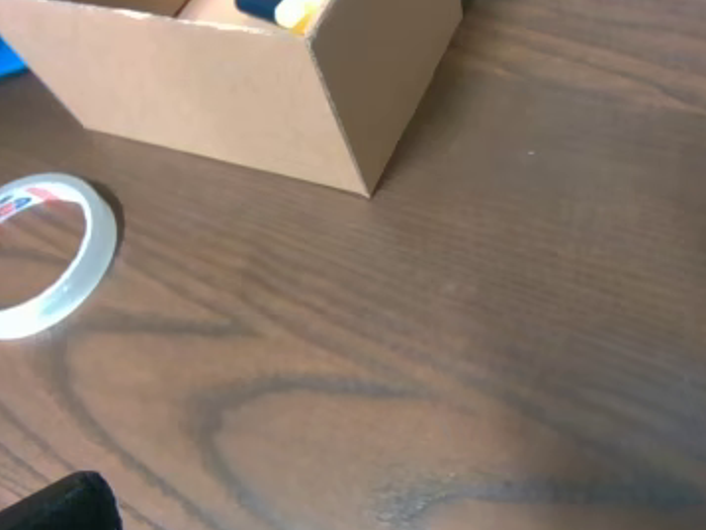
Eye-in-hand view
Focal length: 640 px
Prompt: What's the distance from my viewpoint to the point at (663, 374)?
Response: 24.2 centimetres

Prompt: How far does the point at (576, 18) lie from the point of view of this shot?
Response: 34.9 centimetres

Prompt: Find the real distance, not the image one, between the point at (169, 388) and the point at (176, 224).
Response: 9.0 centimetres

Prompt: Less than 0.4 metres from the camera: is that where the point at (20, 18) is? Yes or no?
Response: yes

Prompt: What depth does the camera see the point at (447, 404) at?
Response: 26.0 centimetres

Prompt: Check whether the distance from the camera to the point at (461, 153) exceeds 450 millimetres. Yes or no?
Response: no

